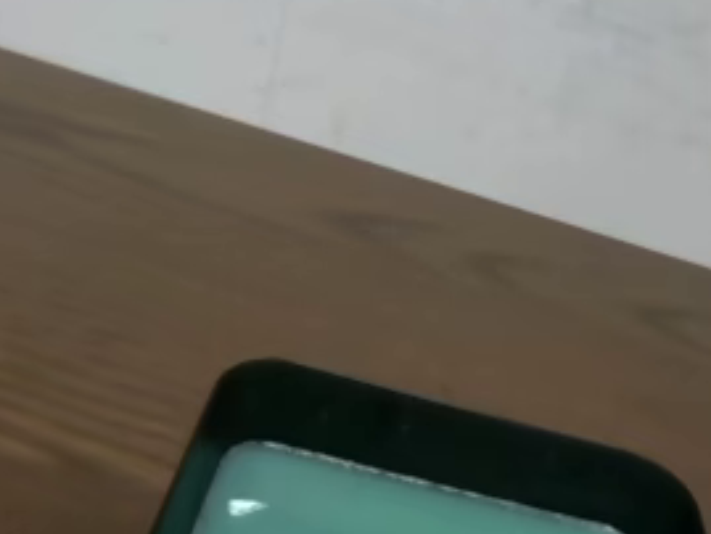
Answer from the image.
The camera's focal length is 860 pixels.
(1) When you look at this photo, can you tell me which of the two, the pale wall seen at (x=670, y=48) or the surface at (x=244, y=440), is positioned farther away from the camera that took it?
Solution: pale wall seen at (x=670, y=48)
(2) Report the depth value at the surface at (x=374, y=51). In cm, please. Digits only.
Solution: 57.8
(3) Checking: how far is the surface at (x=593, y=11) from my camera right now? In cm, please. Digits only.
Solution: 54.4
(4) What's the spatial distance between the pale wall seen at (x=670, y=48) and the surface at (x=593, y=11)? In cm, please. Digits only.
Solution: 5.6
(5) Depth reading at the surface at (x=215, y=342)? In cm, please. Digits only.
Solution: 39.8
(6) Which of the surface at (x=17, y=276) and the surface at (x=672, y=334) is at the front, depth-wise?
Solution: surface at (x=17, y=276)
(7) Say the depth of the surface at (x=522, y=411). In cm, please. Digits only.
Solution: 40.9
